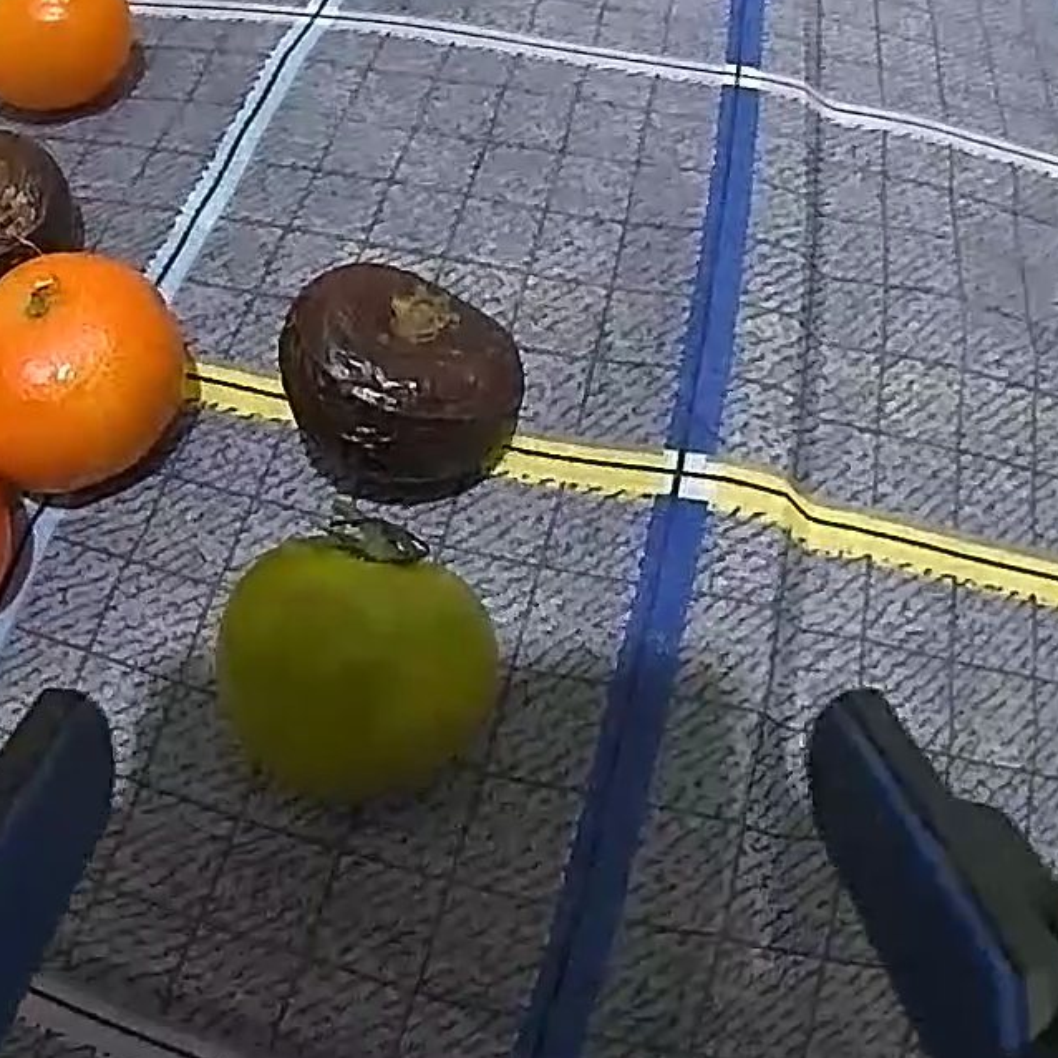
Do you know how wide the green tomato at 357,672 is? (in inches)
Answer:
1.5 in
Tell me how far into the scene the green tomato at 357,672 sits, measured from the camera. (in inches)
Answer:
4.9 in
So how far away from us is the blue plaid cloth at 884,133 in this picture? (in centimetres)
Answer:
21.4 cm
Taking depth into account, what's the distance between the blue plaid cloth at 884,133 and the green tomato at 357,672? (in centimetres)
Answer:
17.3 cm
